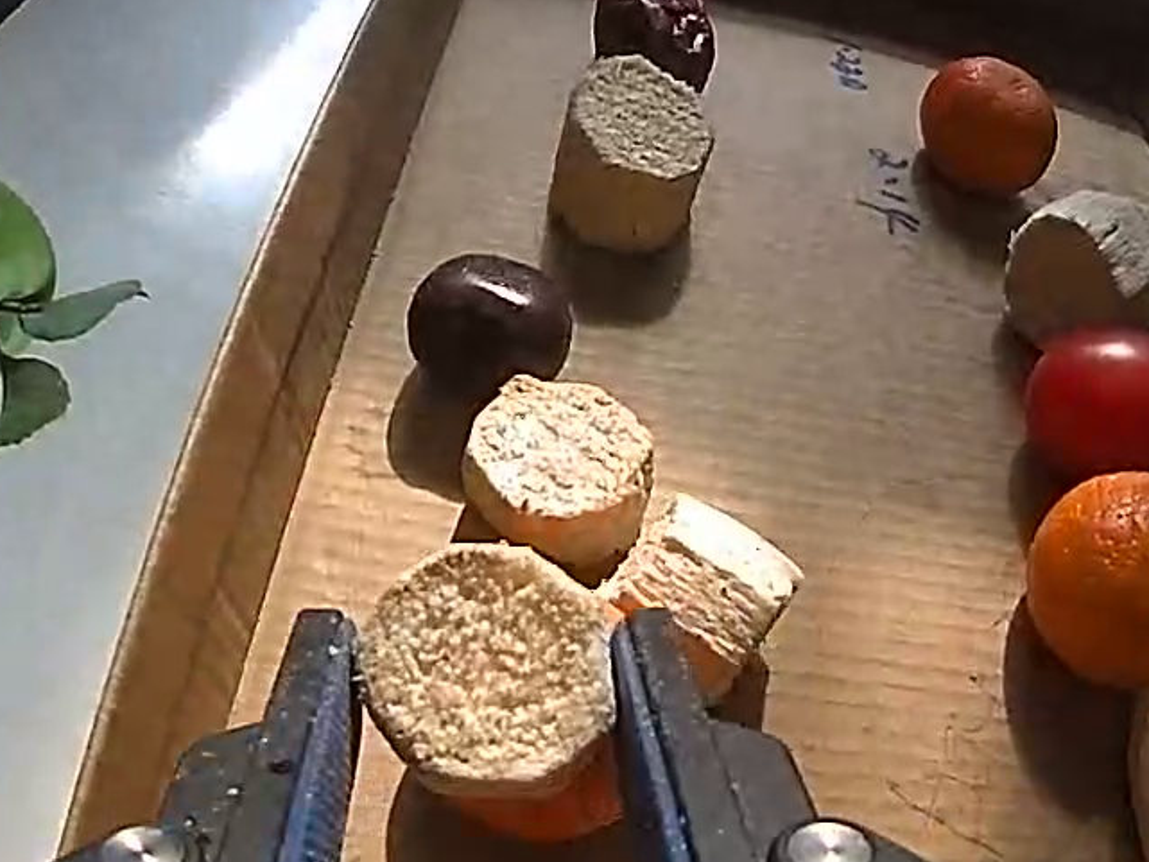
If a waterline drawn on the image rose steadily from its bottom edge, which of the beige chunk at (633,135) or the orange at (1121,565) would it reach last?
The beige chunk.
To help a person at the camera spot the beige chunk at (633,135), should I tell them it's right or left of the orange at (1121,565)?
Left.
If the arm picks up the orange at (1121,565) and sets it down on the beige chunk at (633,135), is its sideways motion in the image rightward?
No.
